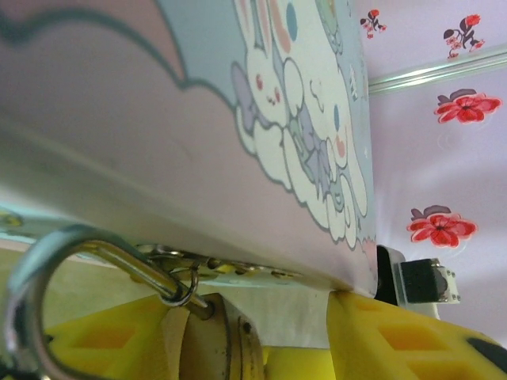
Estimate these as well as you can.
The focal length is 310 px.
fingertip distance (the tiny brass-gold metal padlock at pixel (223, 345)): 0.7 inches
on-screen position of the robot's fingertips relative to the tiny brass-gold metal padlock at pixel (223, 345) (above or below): above
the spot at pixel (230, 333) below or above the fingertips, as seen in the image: below
